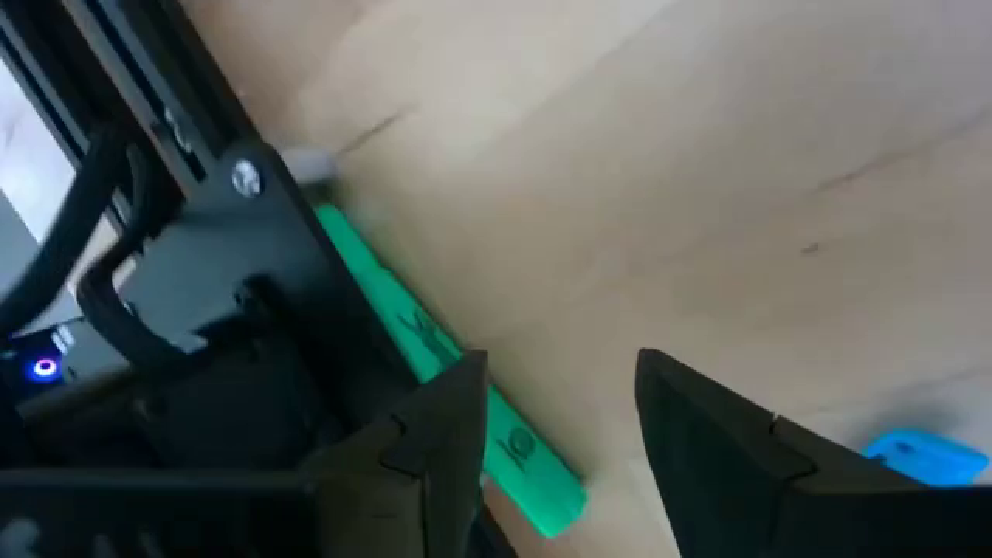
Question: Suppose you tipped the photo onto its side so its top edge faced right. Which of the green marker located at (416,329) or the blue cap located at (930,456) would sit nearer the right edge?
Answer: The green marker

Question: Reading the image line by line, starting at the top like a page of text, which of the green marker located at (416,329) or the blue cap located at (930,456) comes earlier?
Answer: The green marker

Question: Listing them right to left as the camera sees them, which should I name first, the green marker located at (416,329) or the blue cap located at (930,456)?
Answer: The blue cap

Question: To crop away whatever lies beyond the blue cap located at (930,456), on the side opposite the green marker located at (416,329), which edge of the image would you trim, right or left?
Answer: Right

